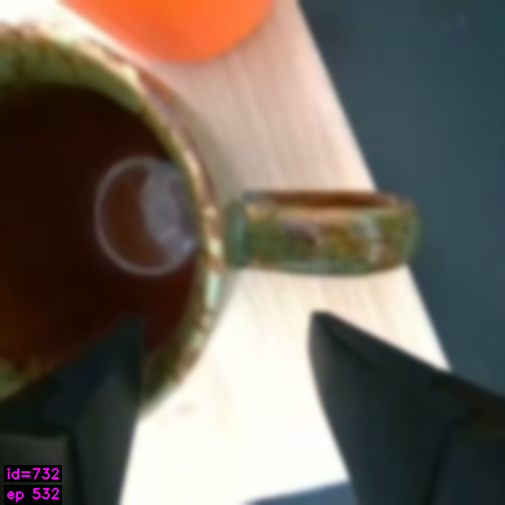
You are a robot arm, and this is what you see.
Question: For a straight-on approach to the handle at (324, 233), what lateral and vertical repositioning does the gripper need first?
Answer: Approximately 0.7 inches to the right and 1.1 inches up.

